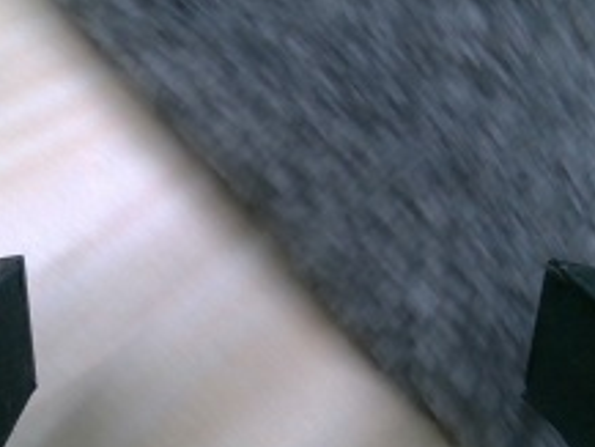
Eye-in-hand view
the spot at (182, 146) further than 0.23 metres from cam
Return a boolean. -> false
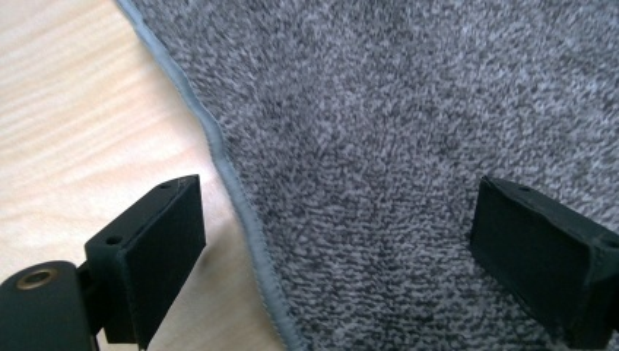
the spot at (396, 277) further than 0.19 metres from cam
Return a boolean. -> false
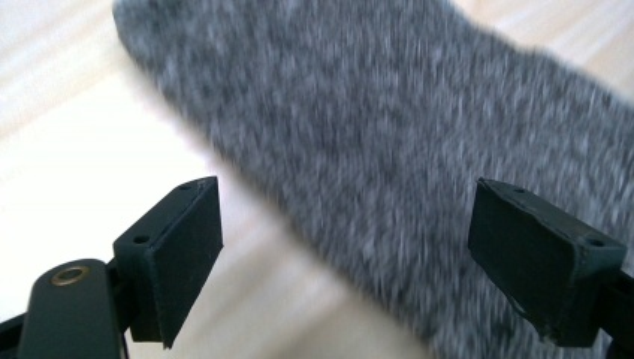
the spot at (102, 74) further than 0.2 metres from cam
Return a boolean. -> false
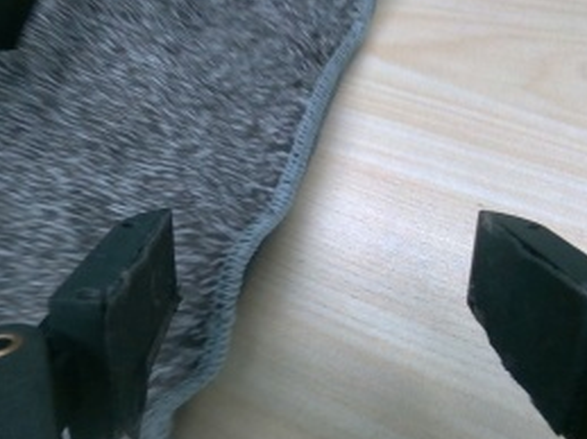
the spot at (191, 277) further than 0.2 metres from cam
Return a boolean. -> false
